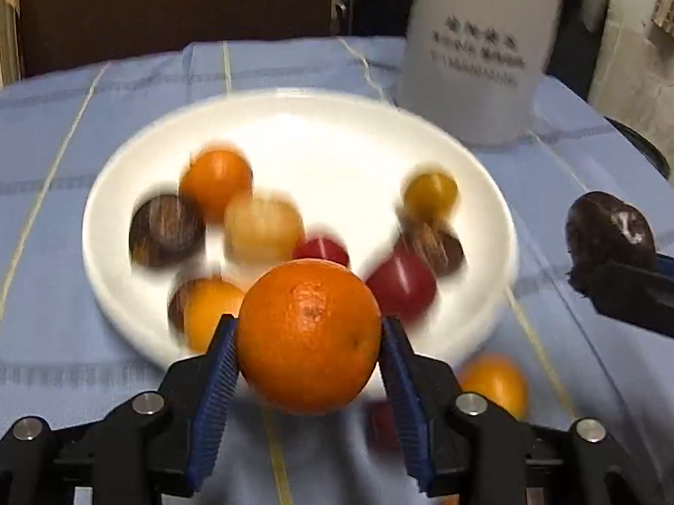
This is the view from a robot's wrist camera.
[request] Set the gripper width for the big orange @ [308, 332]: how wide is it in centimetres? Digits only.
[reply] 3.9
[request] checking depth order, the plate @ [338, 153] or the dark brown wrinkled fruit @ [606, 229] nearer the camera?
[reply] dark brown wrinkled fruit
